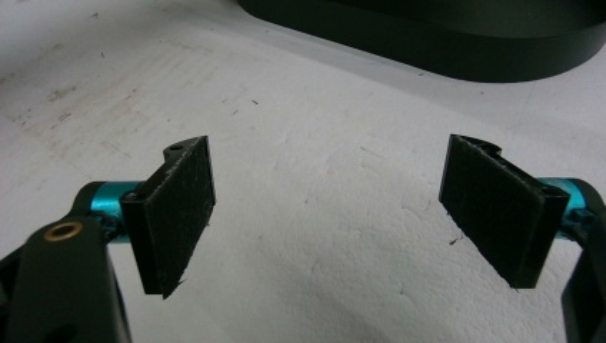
Does point (473, 223) appear closer to the camera than point (219, 63) in this picture? Reply YES or NO.
Answer:
YES
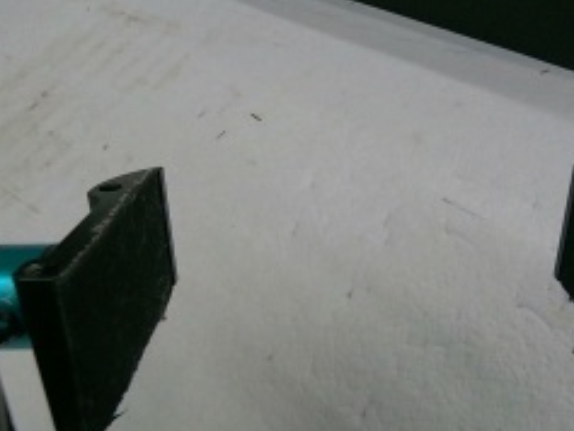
Does point (524, 233) appear closer to the camera than point (458, 378) in this picture? Reply YES or NO.
Answer:
NO
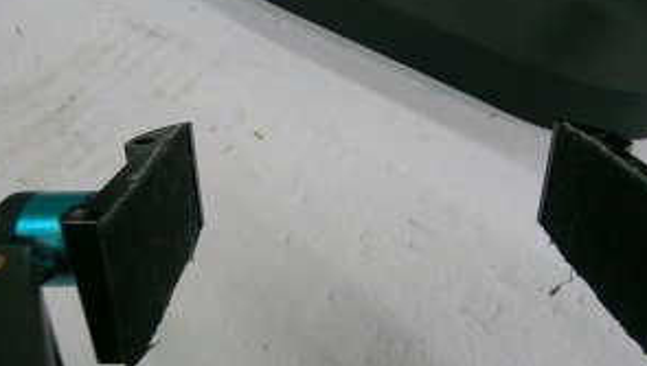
Does point (253, 244) appear closer to the camera than point (121, 77) in this picture? Reply YES or NO.
Answer:
YES
